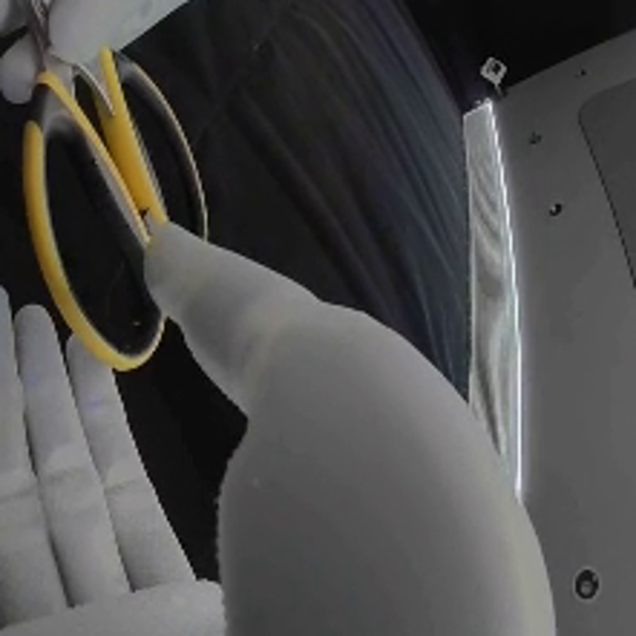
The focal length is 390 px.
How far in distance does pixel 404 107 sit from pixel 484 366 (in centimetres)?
92.3

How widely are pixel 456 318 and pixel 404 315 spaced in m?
0.54

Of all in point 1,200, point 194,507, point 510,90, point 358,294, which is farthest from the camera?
point 510,90

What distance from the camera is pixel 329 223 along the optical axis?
37.19 inches

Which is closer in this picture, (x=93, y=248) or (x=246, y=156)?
(x=93, y=248)

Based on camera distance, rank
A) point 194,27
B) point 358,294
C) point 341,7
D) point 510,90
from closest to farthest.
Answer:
point 194,27 → point 358,294 → point 341,7 → point 510,90

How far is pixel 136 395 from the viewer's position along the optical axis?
50.0 centimetres

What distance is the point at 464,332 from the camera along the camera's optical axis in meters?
1.73

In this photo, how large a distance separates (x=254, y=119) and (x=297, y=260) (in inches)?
10.12

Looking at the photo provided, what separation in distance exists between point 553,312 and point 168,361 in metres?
1.61

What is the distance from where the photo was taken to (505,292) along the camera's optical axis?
1.76m

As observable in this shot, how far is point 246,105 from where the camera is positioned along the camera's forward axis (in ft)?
2.55

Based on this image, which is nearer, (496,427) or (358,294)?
(358,294)

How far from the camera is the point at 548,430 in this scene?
1.35 m

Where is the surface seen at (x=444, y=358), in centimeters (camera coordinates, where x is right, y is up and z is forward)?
(48.3, -11.0, 146.6)

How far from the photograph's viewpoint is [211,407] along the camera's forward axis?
1.972 ft

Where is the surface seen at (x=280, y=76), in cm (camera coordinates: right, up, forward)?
(-6.9, 47.6, 90.4)

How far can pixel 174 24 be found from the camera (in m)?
0.66

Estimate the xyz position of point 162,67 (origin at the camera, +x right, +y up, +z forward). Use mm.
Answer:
(-254, 371, 617)

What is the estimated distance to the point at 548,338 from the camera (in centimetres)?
153.1

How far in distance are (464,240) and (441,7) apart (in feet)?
4.11

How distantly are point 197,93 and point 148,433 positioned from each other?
1.654 ft

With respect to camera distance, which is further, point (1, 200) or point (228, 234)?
point (228, 234)
